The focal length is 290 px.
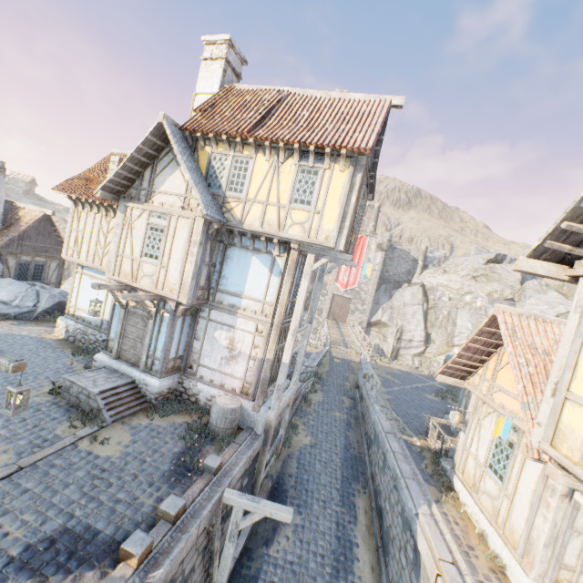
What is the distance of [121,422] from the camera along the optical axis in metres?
9.29

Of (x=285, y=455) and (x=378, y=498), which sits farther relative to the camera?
(x=285, y=455)

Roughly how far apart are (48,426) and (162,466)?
11.8 feet

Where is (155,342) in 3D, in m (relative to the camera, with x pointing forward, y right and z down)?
(10.73, -5.01, 1.90)

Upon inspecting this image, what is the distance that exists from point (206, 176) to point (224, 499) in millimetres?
9958

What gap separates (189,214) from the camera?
10.2 m

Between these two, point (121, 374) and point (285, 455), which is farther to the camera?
point (285, 455)

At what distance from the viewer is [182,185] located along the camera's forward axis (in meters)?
10.5

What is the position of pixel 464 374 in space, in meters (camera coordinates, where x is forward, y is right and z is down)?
(10.45, 6.19, 2.99)

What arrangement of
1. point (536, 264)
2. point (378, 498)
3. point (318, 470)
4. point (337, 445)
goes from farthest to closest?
point (337, 445) > point (318, 470) > point (378, 498) > point (536, 264)

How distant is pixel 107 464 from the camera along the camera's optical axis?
24.7 feet

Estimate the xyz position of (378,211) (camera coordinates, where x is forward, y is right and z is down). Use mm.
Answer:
(47875, 14288, -13091)

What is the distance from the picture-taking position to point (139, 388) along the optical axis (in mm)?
10617

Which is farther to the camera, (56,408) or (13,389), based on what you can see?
(56,408)

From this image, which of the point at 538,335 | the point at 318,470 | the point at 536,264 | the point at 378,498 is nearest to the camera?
the point at 536,264

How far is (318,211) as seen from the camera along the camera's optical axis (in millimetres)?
9406

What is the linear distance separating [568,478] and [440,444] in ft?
31.2

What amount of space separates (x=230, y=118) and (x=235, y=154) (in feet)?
5.57

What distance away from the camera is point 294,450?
45.5 ft

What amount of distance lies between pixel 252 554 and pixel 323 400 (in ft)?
31.9

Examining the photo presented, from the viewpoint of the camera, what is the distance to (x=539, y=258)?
523 cm

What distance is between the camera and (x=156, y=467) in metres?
7.79

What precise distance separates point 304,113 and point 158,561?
13.1m
